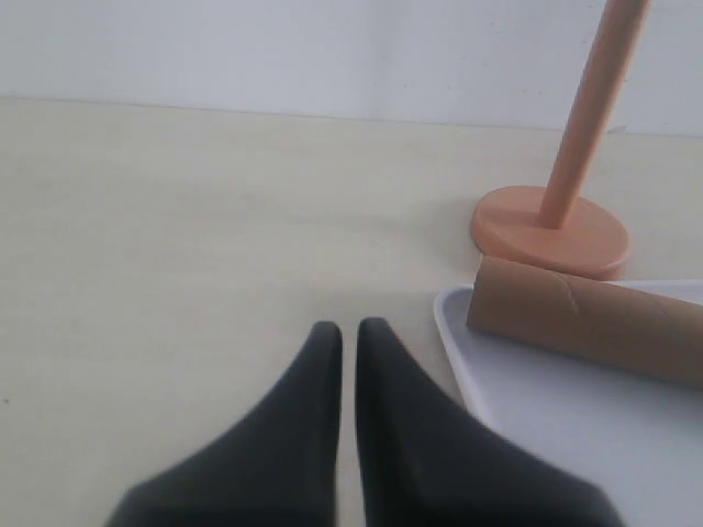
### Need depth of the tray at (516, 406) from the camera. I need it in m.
0.325 m

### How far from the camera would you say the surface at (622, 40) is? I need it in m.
0.363 m

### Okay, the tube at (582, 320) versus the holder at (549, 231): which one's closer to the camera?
the tube

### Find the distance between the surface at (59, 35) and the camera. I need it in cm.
62.0 cm

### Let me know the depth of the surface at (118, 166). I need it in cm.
54.6 cm

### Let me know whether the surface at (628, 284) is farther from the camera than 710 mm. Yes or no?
no

